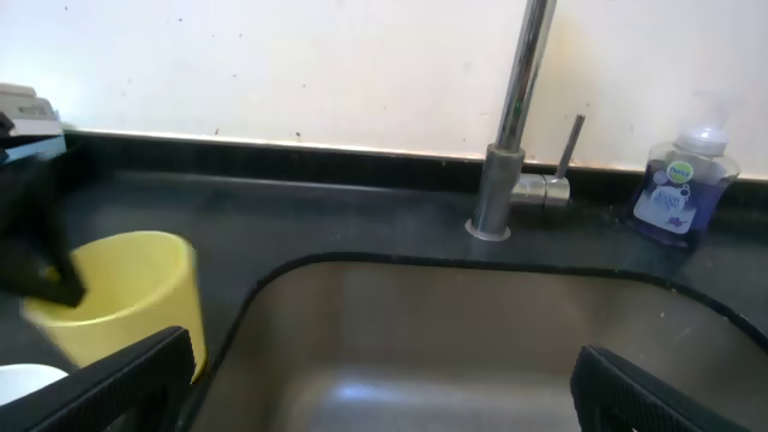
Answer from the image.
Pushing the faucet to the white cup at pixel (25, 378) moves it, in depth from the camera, closer
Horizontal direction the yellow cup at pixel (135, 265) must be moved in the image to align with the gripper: right.
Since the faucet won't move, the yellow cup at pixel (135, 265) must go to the right in the image to meet it.
